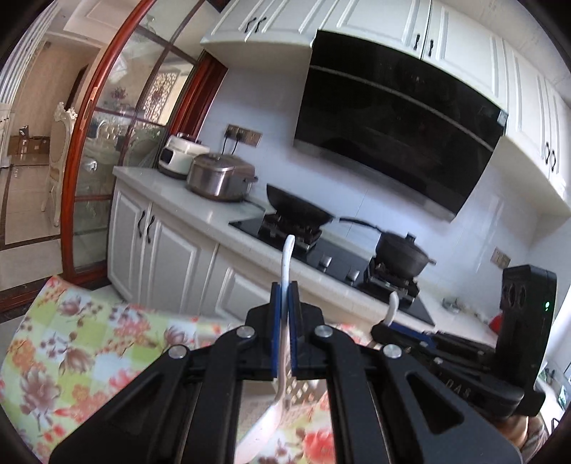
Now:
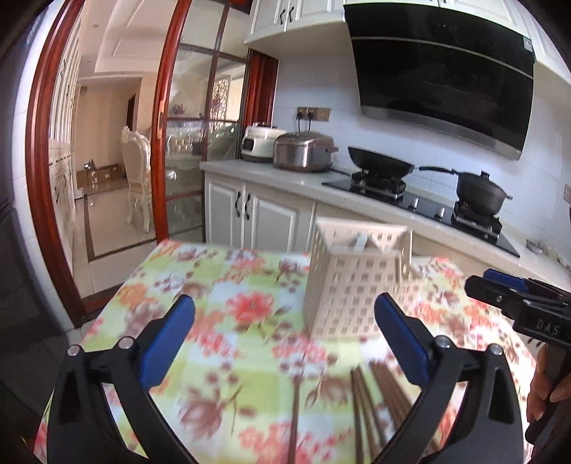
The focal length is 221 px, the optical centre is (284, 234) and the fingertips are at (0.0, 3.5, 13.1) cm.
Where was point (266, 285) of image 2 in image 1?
[148, 362]
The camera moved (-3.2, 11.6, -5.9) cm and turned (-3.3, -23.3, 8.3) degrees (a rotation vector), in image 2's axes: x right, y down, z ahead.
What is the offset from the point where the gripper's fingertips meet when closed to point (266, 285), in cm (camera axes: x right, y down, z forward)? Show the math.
Match in image 1: (148, 362)
Lens distortion: too large to triangulate
Depth by eye ≈ 38.5 cm
Right of the camera ≈ -3.3 cm
Down from the camera ≈ 9.0 cm
Offset = (right, down, depth) − fingertips = (-3.3, 9.0, 38.5) − (0.0, 3.5, 13.1) = (-3.3, 5.5, 25.4) cm
If I closed now, would that point be between the fingertips? no
